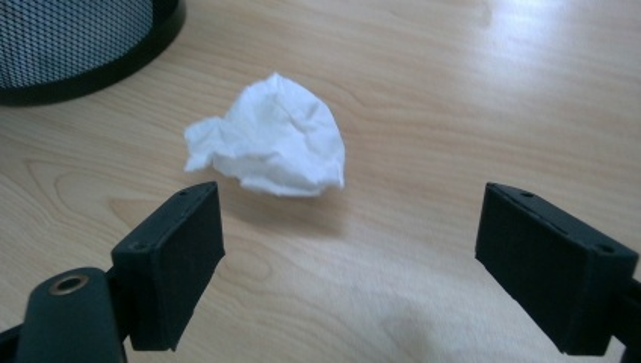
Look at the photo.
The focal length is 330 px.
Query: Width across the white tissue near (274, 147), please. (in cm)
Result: Approx. 7.6 cm.
